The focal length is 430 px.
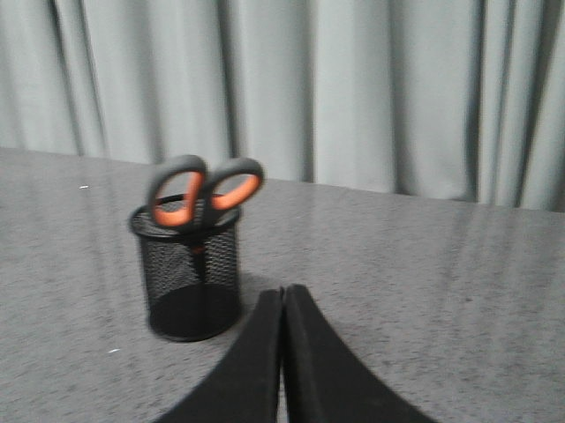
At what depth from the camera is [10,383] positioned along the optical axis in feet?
1.025

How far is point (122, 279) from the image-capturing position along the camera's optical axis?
439 mm

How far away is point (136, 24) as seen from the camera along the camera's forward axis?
2.432ft

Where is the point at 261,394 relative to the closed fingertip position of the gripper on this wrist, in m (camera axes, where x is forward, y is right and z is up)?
(-0.050, -0.004, 0.002)

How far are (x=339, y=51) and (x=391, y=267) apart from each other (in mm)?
321

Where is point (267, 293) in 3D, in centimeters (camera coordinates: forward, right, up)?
(10.8, -0.4, -2.3)

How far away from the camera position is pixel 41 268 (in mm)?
465

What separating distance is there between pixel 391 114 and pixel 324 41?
0.141m

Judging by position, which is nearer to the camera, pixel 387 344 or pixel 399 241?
pixel 387 344

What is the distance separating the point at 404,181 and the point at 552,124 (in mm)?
206

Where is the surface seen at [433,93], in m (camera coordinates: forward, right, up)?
(0.614, 0.208, 0.153)

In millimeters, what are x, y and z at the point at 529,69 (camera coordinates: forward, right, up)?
(546, 304, 167)

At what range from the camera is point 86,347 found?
347 millimetres

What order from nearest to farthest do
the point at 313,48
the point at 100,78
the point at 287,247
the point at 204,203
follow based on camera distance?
the point at 204,203 → the point at 287,247 → the point at 313,48 → the point at 100,78

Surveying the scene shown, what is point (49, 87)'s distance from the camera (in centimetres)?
82.8

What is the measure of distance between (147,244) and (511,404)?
0.271 meters

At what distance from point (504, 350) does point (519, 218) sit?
275 millimetres

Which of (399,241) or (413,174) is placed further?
(413,174)

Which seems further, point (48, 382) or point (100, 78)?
point (100, 78)

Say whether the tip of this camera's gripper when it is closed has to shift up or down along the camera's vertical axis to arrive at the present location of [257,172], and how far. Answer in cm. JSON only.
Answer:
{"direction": "up", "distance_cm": 5.2}

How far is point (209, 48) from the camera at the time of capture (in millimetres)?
687

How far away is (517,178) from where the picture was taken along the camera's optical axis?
600 mm

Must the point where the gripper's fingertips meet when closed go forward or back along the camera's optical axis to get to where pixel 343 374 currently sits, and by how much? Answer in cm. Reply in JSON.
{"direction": "back", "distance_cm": 4.5}

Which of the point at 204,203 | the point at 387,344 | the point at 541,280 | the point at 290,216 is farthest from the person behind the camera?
the point at 290,216

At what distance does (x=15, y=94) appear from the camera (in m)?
0.900

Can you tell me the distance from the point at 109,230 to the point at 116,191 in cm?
14.2

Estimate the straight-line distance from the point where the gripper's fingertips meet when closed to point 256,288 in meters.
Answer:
0.308
